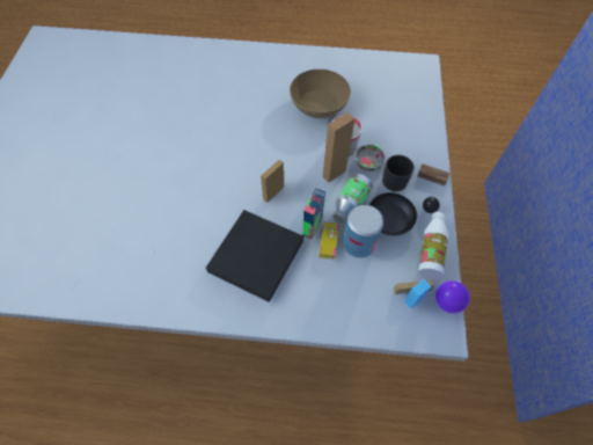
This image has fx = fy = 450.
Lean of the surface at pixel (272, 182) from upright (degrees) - 0°
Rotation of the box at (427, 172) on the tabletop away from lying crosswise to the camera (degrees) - 24°
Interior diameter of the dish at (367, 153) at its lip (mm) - 71 mm
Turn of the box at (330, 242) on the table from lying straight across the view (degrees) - 81°
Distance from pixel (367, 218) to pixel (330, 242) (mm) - 114 mm
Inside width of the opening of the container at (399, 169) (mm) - 63 mm
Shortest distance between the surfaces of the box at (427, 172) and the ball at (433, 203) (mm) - 61 mm
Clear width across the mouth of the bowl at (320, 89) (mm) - 156 mm
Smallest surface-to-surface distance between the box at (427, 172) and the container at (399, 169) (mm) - 26 mm
